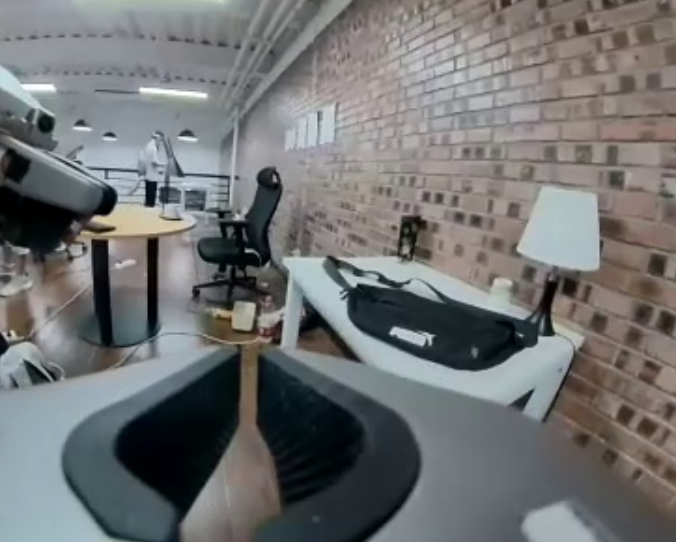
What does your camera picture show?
It shows an office-like room with a brick wall, a white table holding a black bag and a lamp, and a black office chair near a round table, with part of a gripper in the foreground.

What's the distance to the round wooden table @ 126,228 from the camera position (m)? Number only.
1.08

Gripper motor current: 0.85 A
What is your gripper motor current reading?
0.85 A

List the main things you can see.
Lamp, black bag, white table, office chair, round table, brick wall

